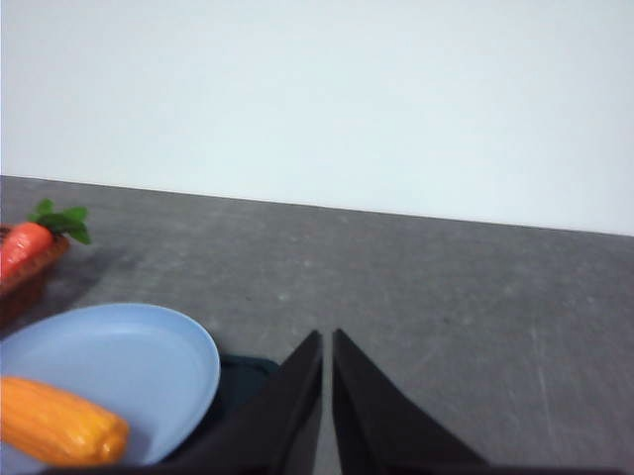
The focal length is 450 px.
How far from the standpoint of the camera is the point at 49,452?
0.289 meters

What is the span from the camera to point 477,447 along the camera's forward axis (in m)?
0.357

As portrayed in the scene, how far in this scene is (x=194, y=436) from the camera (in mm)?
344

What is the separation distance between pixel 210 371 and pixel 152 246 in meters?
0.289

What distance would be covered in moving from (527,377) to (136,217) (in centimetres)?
57.0

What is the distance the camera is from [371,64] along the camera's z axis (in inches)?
26.14

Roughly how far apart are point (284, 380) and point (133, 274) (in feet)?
1.656

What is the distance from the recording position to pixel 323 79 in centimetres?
68.0

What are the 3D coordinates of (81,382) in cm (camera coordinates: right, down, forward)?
(-20.5, 12.4, 37.9)

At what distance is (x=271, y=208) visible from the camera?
2.475 feet

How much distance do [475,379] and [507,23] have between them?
490 mm

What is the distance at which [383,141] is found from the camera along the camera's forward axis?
712 millimetres

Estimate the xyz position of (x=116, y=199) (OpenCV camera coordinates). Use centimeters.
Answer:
(-34.3, -6.1, 73.8)

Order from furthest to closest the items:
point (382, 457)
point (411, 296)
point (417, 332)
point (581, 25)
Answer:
point (581, 25)
point (411, 296)
point (417, 332)
point (382, 457)

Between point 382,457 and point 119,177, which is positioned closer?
point 382,457

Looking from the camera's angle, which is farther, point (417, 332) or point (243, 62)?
point (243, 62)

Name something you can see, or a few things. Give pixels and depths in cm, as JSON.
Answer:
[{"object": "plate", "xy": [150, 346], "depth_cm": 41.9}]

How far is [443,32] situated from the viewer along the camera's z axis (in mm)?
637
